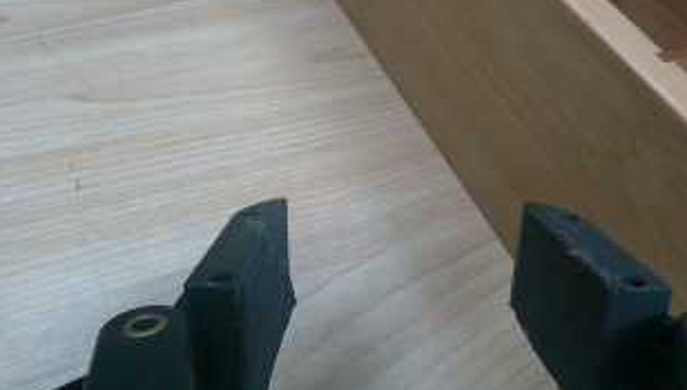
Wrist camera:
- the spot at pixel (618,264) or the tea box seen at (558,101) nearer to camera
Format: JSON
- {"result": "spot at pixel (618,264)"}
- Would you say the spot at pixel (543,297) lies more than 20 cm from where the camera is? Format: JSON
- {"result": false}
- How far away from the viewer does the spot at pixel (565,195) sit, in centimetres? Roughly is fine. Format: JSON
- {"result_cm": 13}
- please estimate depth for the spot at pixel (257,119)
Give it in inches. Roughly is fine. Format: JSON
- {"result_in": 7}
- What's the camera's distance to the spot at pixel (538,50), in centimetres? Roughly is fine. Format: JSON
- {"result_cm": 13}
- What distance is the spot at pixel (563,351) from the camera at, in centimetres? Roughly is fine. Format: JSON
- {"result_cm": 8}
